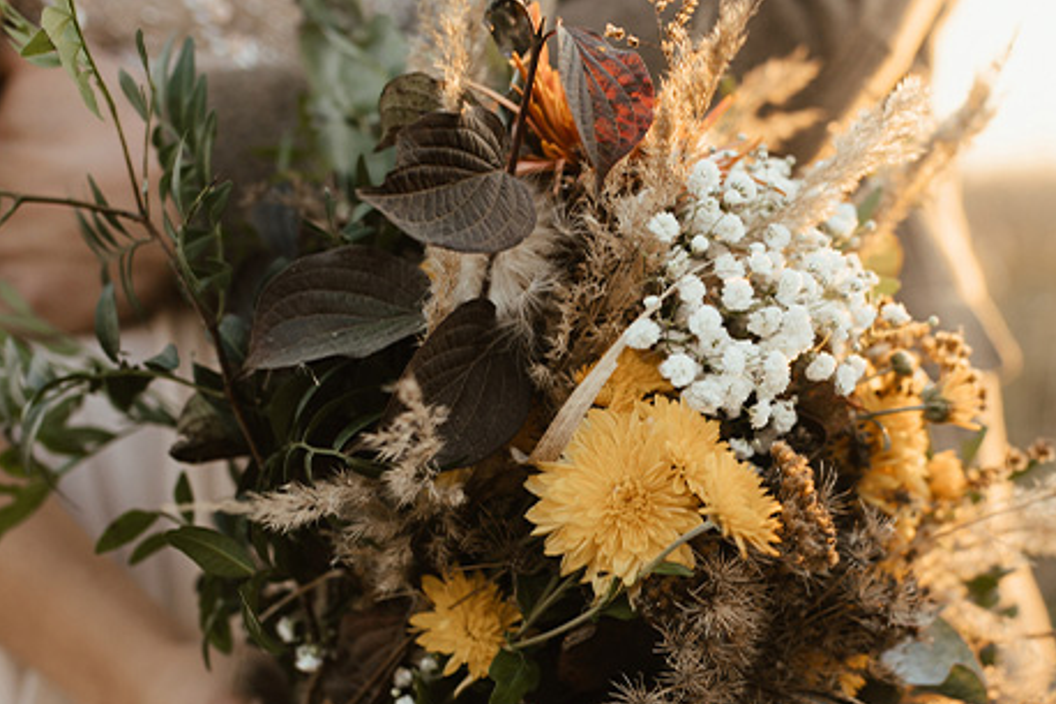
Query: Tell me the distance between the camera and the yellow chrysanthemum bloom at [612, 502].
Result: Roughly 449 mm.
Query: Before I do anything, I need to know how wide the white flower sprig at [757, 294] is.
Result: Roughly 106 mm.
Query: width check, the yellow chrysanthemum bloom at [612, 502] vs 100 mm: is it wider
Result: No.
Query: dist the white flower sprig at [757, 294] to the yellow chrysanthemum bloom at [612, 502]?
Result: Roughly 101 mm.
